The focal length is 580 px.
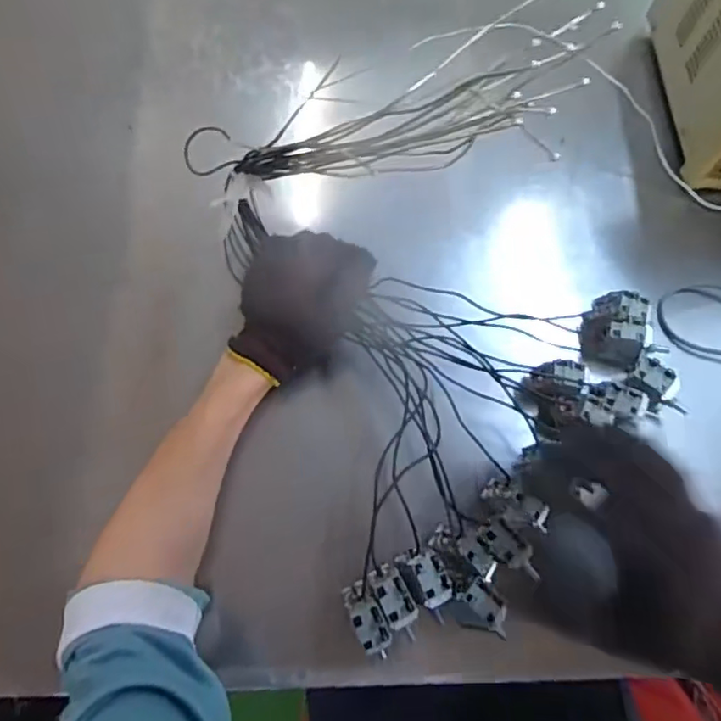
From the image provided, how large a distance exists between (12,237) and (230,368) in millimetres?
476

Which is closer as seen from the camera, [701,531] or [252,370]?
[701,531]

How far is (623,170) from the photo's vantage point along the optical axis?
637 millimetres

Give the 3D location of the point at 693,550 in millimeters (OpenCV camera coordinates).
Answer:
(218, 124, 386)

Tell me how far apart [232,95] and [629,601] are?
66.1 cm

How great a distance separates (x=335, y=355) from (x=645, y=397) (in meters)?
0.275

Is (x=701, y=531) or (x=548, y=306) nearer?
(x=701, y=531)

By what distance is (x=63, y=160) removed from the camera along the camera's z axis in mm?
796

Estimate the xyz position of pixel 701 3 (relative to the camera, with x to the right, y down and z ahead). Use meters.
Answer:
(0.356, -0.374, 0.594)

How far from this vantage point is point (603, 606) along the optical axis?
40.8 centimetres

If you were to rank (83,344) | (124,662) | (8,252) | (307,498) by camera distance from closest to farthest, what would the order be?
(124,662), (307,498), (8,252), (83,344)

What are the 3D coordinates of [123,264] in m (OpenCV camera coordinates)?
(-0.362, -0.148, 0.887)

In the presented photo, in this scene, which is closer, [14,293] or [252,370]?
[252,370]

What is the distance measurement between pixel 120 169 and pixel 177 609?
0.636 meters

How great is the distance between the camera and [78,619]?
0.424 meters

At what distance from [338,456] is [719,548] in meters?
0.301

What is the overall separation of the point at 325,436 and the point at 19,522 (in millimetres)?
477

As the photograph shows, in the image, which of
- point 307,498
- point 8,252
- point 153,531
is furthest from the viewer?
point 8,252

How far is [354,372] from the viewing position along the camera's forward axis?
0.548 metres

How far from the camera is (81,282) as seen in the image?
2.774 ft

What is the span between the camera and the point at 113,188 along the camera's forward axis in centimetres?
83.6

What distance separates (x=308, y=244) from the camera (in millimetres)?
536

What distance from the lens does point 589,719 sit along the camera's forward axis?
0.577 meters
